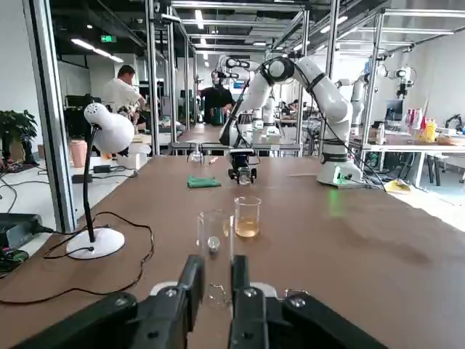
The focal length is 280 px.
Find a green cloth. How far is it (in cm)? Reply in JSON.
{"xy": [194, 182], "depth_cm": 129.1}
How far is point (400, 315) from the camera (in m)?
0.505
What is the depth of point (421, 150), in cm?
269.5
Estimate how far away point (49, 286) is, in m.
0.568
